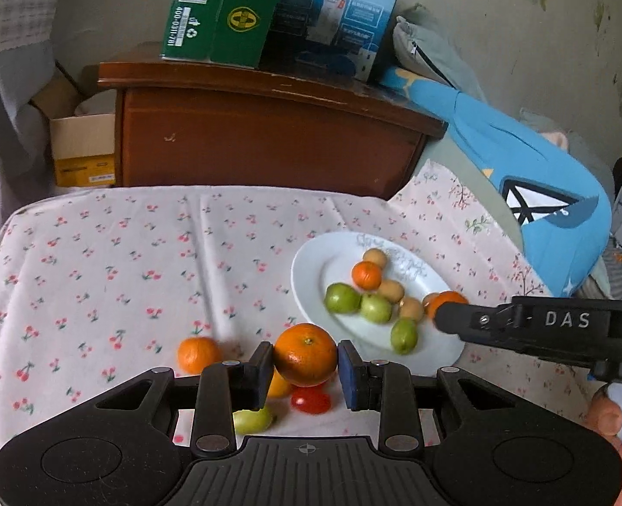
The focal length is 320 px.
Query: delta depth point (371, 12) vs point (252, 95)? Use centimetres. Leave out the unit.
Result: 12.4
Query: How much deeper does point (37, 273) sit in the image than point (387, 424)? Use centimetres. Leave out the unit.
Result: 16.0
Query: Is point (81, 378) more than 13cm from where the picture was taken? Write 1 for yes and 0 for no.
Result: 1
